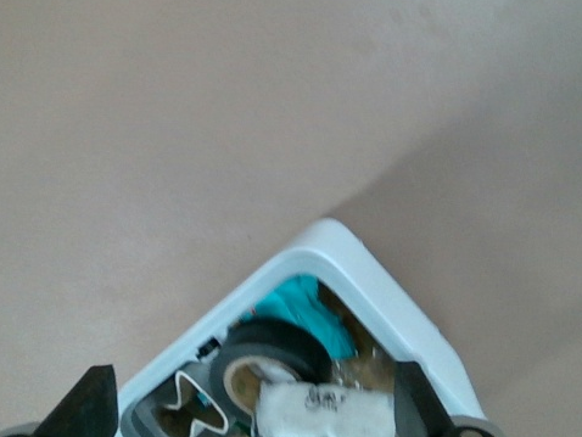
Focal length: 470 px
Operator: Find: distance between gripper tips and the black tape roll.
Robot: Around 0.053 m
